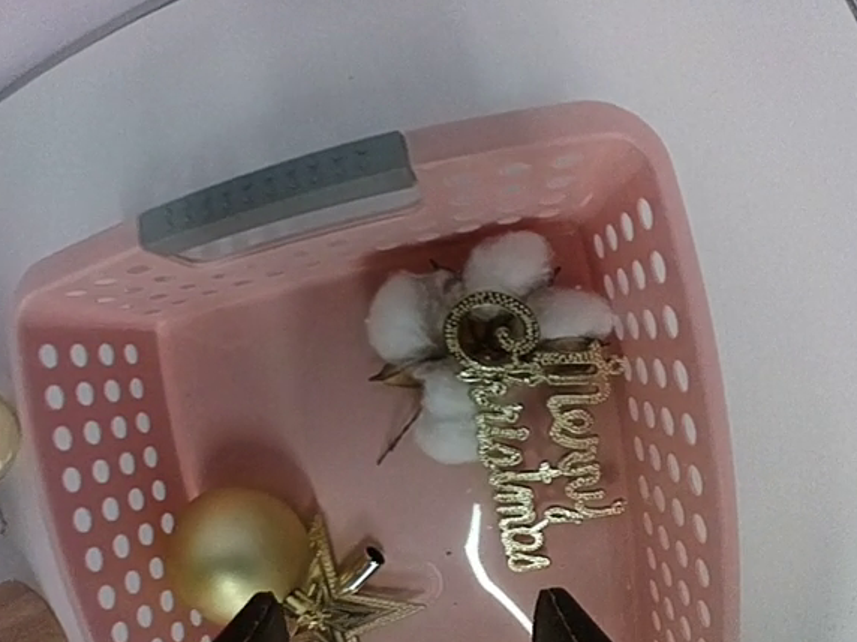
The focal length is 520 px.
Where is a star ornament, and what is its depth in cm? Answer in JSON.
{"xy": [331, 614], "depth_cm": 20.5}
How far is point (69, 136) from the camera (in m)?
0.23
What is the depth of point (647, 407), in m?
0.16
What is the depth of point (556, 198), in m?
0.16
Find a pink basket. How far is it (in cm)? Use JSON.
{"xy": [179, 379], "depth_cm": 21.6}
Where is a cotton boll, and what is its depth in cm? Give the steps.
Location: (511, 262)
Edge pixels: (466, 263), (550, 263)
Span in pixels = 550 - 466 = 84 px
Real span ≈ 3.0 cm
Depth = focal length × real span / span in pixels = 520 × 3.0 / 84 = 18.6 cm
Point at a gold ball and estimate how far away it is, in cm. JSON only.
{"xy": [238, 543], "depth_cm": 16.9}
